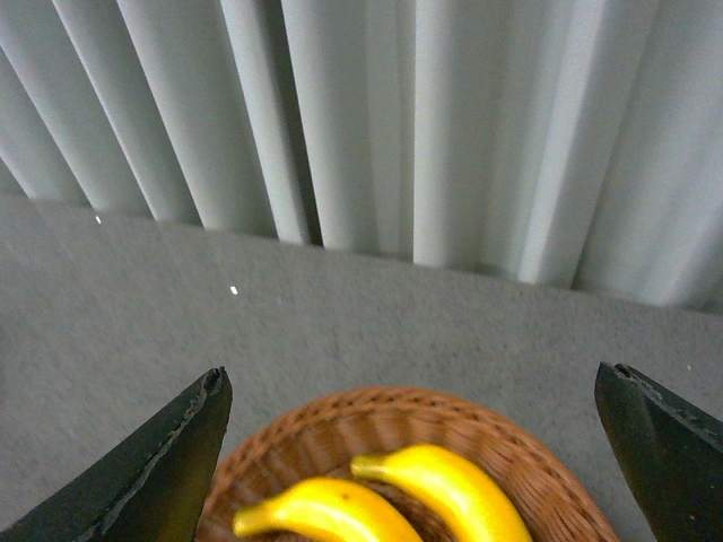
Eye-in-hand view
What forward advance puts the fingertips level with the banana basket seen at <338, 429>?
Approx. 0.139 m

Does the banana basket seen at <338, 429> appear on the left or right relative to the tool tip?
Left

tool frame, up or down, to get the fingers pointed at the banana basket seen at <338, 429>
Down

